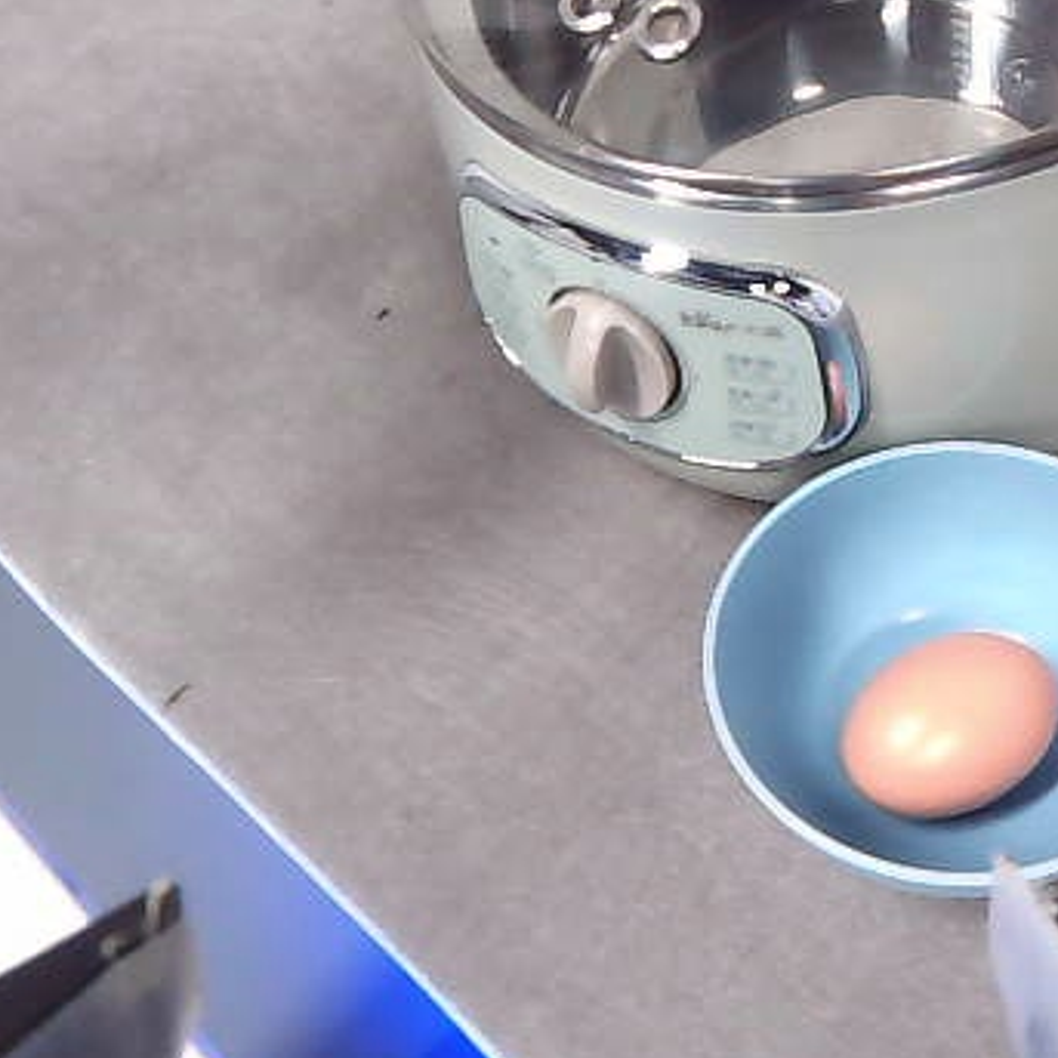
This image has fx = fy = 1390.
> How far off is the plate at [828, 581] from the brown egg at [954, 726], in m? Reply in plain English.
Measured point to point, the brown egg at [954, 726] and the plate at [828, 581] are 0.057 metres apart.
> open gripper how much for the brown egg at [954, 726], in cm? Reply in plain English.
To fit around the brown egg at [954, 726], the fingers should spread 5.7 centimetres.
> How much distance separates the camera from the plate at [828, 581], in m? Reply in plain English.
From the viewpoint of this photo, the plate at [828, 581] is 0.373 metres away.
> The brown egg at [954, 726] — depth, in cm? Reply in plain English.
The distance from the camera to the brown egg at [954, 726] is 33.8 centimetres.
